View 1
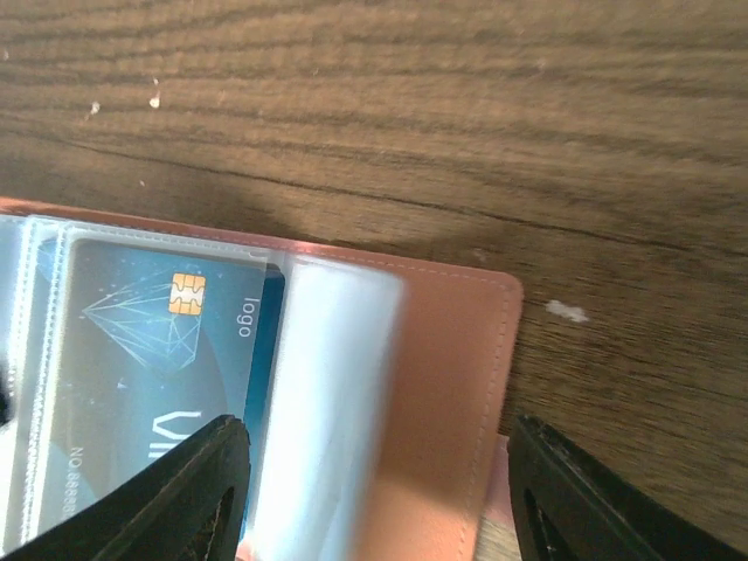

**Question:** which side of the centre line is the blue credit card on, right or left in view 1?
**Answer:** left

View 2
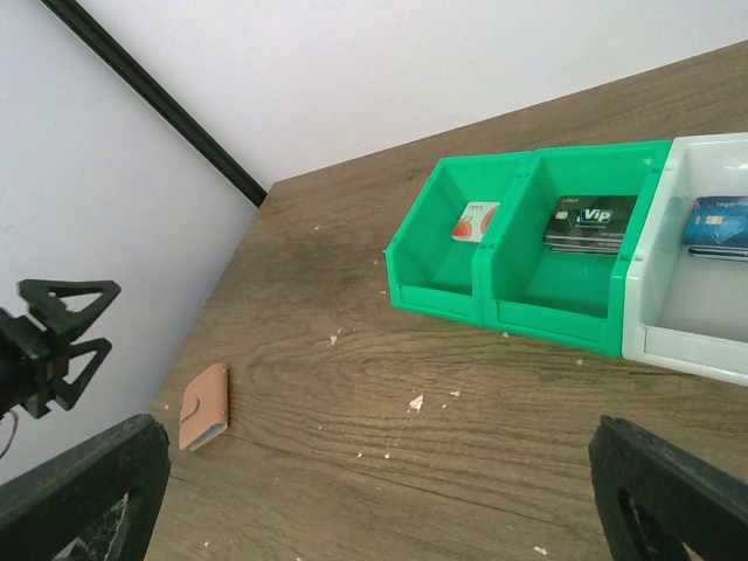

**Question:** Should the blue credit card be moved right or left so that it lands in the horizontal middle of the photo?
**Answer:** left

